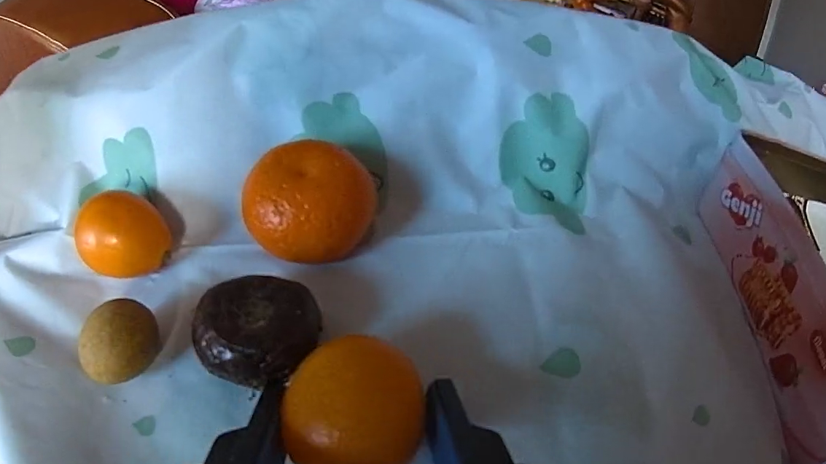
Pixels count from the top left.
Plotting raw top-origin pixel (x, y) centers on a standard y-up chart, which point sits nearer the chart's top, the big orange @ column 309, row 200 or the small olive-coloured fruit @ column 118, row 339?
The small olive-coloured fruit.
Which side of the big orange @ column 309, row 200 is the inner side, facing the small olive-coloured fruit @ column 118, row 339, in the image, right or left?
Left.
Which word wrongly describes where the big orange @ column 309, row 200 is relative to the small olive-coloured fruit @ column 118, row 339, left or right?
Left.
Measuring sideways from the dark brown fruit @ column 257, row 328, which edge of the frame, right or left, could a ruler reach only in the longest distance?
Right.
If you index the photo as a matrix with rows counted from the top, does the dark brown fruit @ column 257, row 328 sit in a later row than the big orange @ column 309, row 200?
Yes.
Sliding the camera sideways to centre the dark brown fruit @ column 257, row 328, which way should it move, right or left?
Left.
